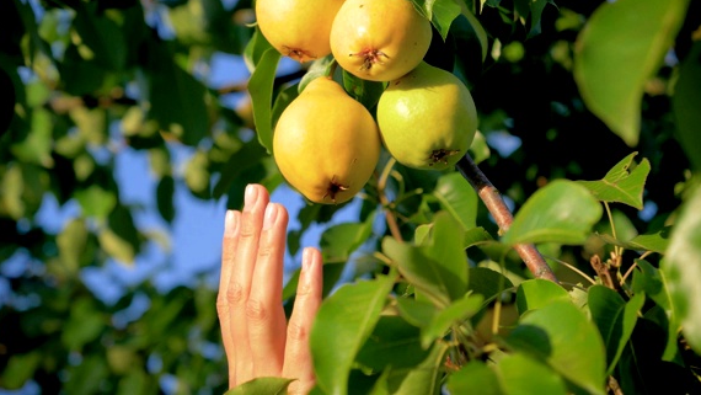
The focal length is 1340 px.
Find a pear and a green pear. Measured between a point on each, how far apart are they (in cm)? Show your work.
Pear: at (326, 143), depth ≈ 74.3 cm
Green pear: at (427, 118), depth ≈ 75.1 cm
Gap in the image plane ≈ 5.8 cm
Depth gap = 75.1 - 74.3 = 0.8 cm
Total distance = √(gap in the image plane² + depth gap²) = √(5.8² + 0.8²) = 5.9 cm
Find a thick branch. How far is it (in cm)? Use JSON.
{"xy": [503, 215], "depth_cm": 77.1}
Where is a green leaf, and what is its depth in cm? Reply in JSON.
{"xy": [627, 51], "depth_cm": 52.6}
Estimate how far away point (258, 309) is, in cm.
75.6
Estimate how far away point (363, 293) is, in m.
0.623
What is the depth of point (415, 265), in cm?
60.1
